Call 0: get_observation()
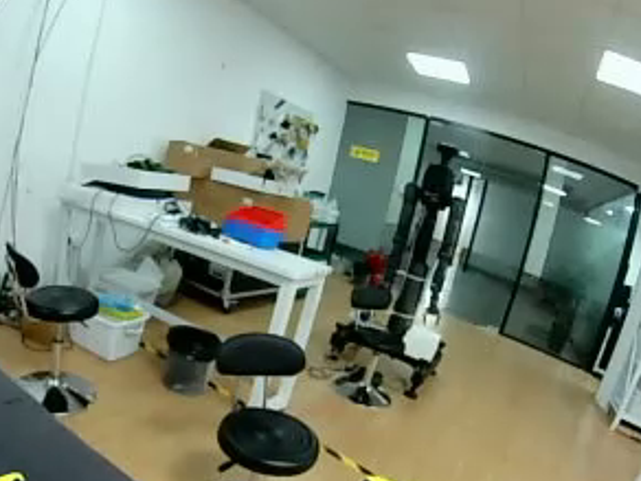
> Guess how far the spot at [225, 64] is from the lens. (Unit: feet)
roughly 12.3 feet
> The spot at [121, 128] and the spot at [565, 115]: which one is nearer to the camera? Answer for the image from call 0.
the spot at [121, 128]
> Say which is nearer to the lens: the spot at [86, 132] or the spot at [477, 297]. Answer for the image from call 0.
the spot at [86, 132]
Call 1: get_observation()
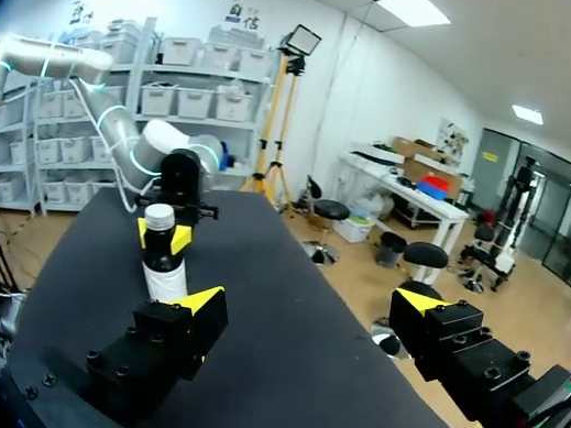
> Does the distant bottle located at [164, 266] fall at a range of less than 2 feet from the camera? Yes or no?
yes
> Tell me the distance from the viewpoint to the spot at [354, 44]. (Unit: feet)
roughly 7.3 feet
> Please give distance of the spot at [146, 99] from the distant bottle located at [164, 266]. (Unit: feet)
roughly 6.1 feet
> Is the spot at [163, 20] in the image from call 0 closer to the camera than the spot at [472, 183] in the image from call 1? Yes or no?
yes
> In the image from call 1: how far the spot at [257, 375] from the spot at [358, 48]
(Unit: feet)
roughly 10.5 feet
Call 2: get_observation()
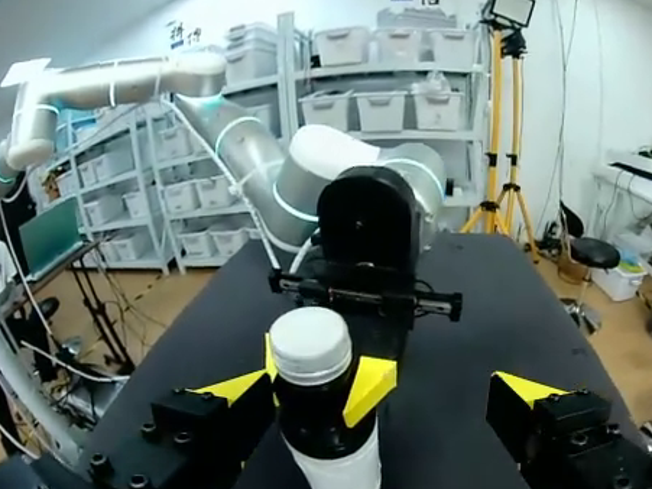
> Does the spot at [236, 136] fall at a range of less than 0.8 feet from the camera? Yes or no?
no
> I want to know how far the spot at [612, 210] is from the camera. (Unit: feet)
roughly 5.4 feet
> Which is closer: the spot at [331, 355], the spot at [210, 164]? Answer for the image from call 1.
the spot at [331, 355]
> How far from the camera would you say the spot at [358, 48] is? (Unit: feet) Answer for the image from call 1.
roughly 7.5 feet
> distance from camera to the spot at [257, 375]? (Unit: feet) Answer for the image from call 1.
roughly 0.9 feet
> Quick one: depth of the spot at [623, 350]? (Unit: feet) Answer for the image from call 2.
roughly 3.2 feet
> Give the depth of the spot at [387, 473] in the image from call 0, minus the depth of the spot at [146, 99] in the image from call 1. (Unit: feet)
1.5 feet
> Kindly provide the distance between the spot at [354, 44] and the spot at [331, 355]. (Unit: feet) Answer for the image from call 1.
roughly 10.2 feet
